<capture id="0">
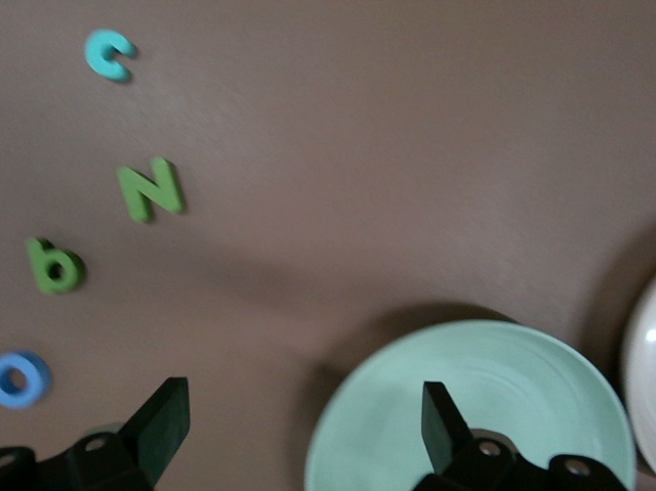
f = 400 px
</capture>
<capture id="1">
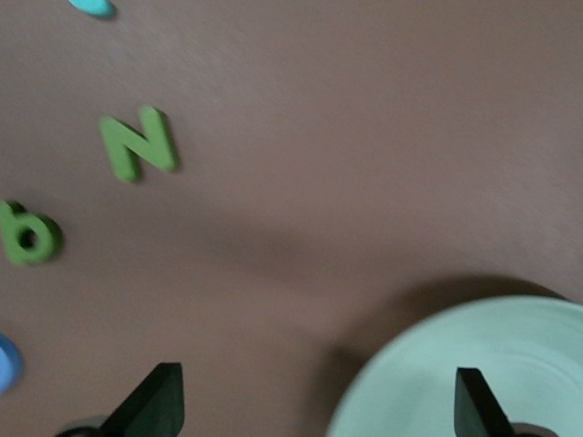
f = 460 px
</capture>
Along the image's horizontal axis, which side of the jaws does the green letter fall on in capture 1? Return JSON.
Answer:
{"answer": "left"}
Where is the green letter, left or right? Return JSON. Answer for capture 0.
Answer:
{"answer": "left"}
